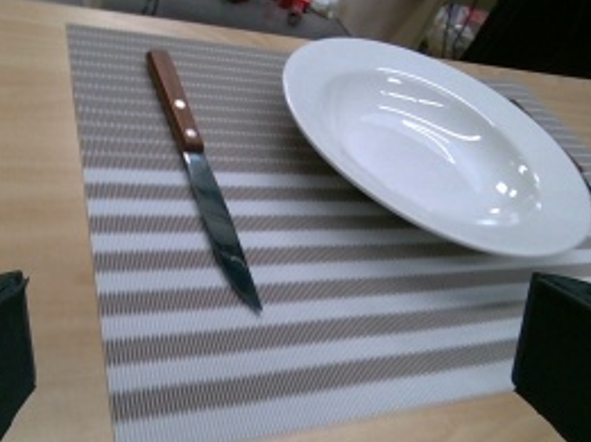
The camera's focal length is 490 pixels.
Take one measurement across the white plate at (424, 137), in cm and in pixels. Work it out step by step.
Actual size: about 20.5 cm
Edges: (283, 70), (589, 223)
Size in pixels = sqrt((589 - 283)^2 + (223 - 70)^2) = 342 px
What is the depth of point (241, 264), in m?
0.241
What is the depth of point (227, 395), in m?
0.197
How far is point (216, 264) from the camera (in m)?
0.239
